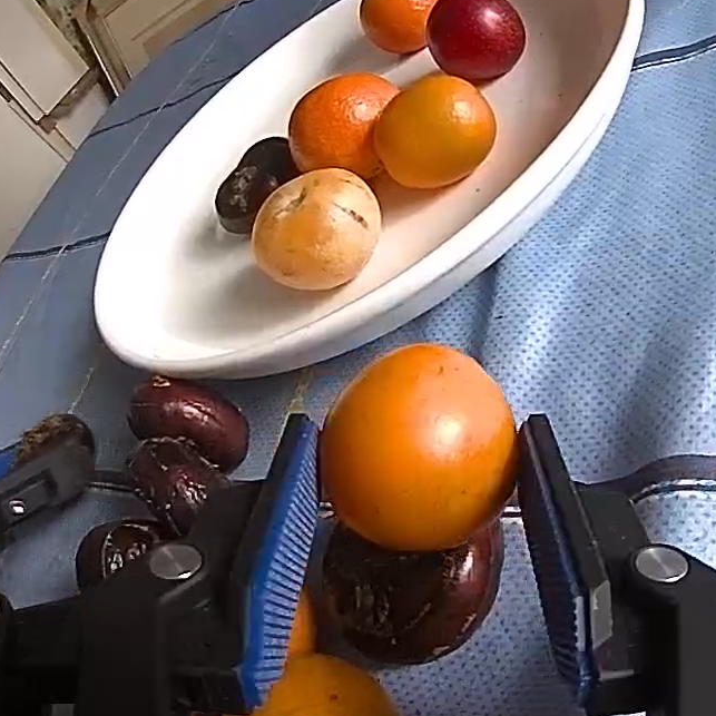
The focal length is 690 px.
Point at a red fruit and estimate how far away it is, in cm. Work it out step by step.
Location: (473, 27)
Edge pixels: (428, 19), (522, 49)
Span in the image = sqrt((522 - 428)^2 + (49 - 19)^2) = 99 px
Physical span ≈ 3.9 cm
Depth = focal length * physical span / span in the image = 690 * 3.9 / 99 = 27.2 cm
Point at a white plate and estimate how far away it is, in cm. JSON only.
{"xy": [183, 298], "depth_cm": 27.5}
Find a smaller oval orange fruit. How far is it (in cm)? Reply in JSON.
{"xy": [393, 7], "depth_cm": 31.4}
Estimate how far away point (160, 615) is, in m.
0.068
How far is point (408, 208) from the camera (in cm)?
24.5
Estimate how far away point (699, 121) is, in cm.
20.5
